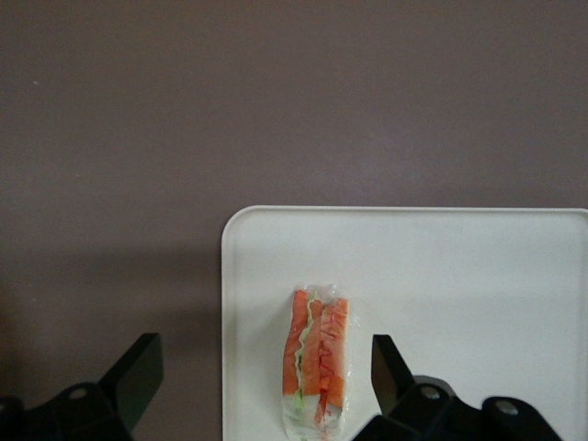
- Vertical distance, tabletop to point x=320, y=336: 5.6 cm
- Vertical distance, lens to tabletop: 33.8 cm
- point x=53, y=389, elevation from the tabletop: 0.0 cm
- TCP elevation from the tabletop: 17.6 cm
